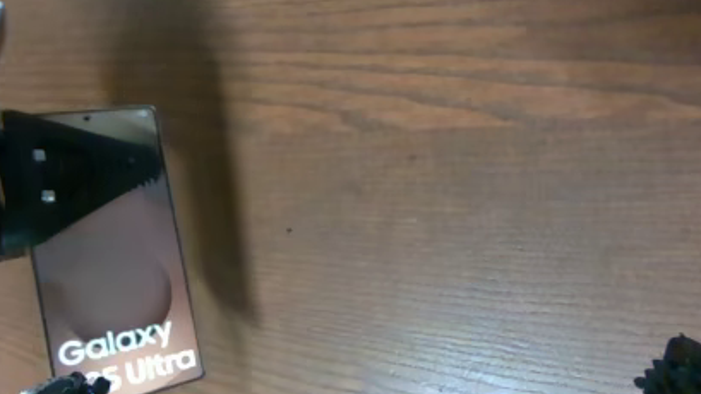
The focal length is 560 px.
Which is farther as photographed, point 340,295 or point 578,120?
point 340,295

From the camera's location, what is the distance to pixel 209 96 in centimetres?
38.9

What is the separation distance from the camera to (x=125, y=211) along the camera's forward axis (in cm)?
31.3

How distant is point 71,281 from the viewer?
29.8cm

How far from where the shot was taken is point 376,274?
325 mm

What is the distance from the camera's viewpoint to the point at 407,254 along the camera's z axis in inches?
12.49

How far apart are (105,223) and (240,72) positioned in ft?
0.448

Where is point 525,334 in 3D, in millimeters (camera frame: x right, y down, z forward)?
(91, 71, 286)

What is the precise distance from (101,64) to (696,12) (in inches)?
15.85

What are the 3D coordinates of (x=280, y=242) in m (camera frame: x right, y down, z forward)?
(-0.045, 0.029, 0.355)

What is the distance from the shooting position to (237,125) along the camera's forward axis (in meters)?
0.377

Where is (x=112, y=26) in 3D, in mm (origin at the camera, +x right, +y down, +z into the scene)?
(-187, -134, 438)

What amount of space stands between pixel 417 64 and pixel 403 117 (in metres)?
0.032

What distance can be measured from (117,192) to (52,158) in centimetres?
3.6

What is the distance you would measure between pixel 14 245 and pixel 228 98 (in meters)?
0.170

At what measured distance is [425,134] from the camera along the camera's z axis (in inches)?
12.53

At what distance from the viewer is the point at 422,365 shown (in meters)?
0.308

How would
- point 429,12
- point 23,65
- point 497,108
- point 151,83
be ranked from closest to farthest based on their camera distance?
point 497,108 → point 429,12 → point 151,83 → point 23,65

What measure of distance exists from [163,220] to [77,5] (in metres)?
0.245

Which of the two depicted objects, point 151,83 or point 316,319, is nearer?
point 316,319

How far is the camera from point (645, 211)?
26.6cm

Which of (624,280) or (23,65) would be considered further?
(23,65)

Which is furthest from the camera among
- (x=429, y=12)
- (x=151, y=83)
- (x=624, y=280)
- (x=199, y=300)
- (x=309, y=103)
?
(x=151, y=83)
